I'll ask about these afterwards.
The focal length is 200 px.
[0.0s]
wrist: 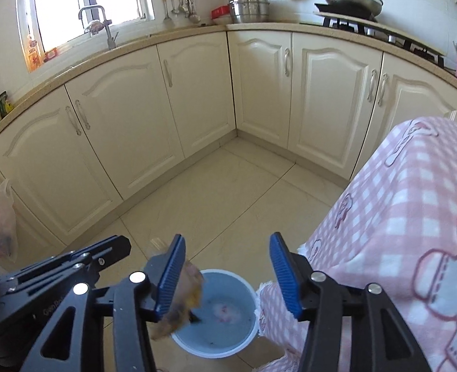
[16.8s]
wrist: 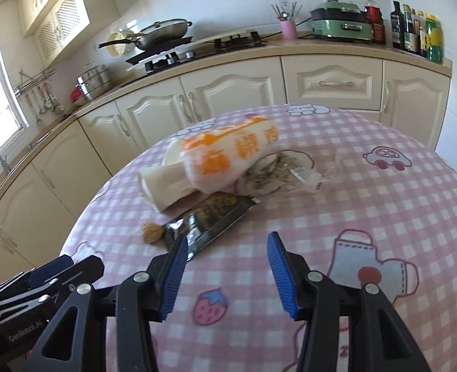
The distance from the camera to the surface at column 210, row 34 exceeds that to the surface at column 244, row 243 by 828 millimetres.
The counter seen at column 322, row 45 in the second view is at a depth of 515 millimetres.
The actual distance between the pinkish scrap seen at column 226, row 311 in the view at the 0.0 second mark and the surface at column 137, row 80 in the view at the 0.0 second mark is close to 966 millimetres.
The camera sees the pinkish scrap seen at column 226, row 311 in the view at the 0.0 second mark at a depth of 588 millimetres.
